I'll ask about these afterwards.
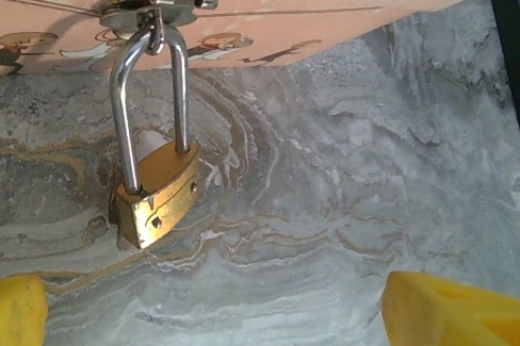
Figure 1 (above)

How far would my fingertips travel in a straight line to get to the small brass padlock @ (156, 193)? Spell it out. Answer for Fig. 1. Four centimetres
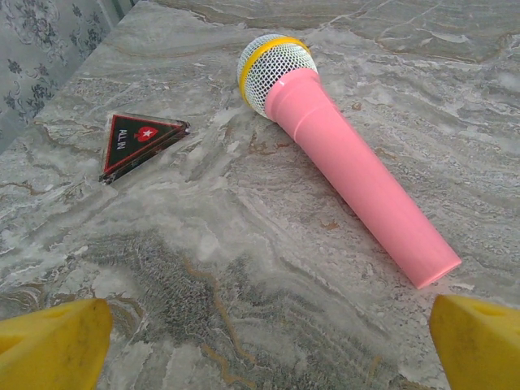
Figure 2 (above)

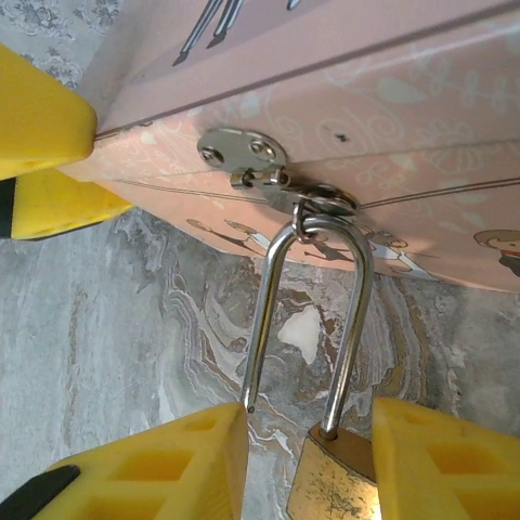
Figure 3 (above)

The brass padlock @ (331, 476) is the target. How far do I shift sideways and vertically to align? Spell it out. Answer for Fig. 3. Right one centimetre, down two centimetres
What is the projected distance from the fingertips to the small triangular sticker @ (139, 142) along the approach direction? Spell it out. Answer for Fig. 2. Fourteen centimetres
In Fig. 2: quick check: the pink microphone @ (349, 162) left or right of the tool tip Right
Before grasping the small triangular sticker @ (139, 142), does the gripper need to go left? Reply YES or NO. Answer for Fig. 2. YES
